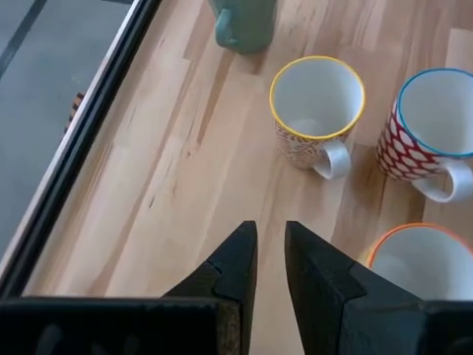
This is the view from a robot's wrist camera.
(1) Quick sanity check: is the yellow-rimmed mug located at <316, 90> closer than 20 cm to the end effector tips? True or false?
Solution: false
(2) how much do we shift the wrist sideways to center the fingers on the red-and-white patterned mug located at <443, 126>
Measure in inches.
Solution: 7.2 in to the right
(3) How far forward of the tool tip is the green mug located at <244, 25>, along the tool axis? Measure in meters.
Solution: approximately 0.318 m
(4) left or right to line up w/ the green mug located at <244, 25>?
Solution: left
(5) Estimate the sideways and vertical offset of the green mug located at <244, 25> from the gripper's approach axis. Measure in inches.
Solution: 0.5 in to the left, 3.9 in up
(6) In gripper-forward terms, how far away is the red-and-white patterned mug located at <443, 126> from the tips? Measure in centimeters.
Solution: approximately 21.3 cm
